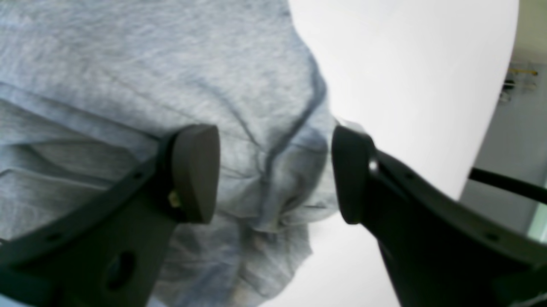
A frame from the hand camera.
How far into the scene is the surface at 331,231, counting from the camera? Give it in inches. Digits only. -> 8.9
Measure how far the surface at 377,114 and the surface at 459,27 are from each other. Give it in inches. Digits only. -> 5.1
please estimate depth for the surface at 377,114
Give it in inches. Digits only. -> 8.6
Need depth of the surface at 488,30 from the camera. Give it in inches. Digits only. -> 9.8
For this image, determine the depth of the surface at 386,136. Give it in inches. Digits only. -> 9.0
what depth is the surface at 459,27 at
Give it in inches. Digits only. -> 9.2
